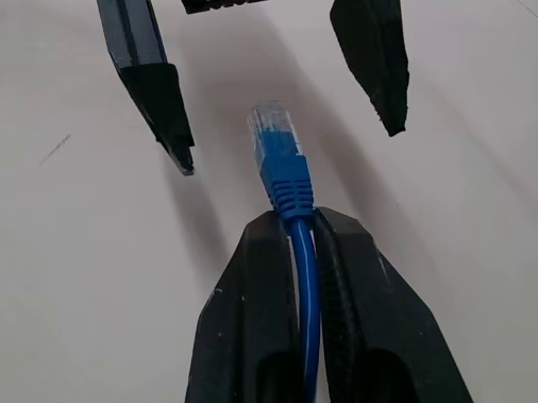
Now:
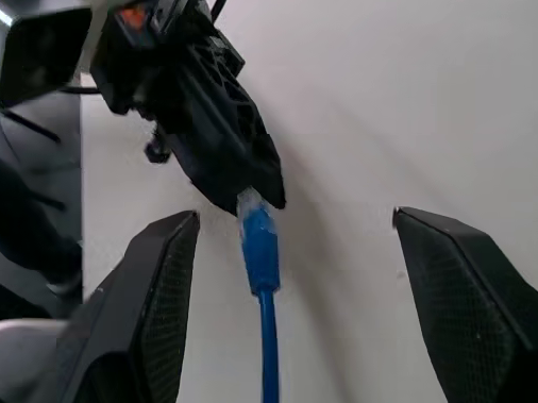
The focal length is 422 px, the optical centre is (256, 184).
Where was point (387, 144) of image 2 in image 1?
[372, 128]
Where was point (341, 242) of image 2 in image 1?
hidden
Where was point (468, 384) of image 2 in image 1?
on the gripper
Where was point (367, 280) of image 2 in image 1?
hidden
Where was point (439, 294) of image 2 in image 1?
on the gripper
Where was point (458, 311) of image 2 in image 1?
on the gripper
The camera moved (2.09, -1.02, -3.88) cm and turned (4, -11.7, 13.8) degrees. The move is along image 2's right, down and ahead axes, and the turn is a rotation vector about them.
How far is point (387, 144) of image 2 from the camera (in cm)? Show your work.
In image 1: (372, 128)
Lens distortion: small
Without the rotation = (372, 128) rotated by (-4, 11.7, -13.8) degrees = (454, 116)
Disparity in x = 454 - 387 = 67 px
Pixels from centre = 454 - 256 = 198 px
Depth = (focal length * move right - pixels from centre * move ahead) / disparity = (422 * 2.09 - 198 * (-3.88)) / 67 = (881.98 - (-768.24)) / 67 = 1650.22 / 67 = 24.6 cm
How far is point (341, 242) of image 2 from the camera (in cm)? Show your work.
In image 1: hidden, so can't triangulate
Depth: about 21.1 cm
